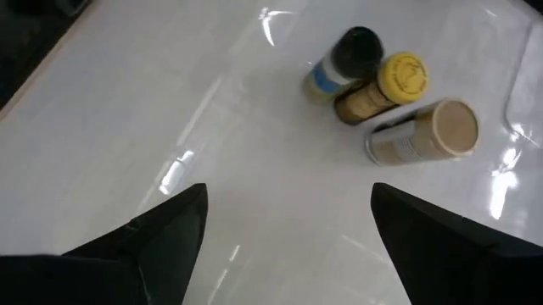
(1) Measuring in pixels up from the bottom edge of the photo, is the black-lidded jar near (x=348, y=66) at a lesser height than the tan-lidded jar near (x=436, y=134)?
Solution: No
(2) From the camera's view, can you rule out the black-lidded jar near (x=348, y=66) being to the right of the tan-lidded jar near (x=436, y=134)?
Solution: Yes
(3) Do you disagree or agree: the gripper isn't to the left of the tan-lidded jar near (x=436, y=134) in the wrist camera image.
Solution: Disagree
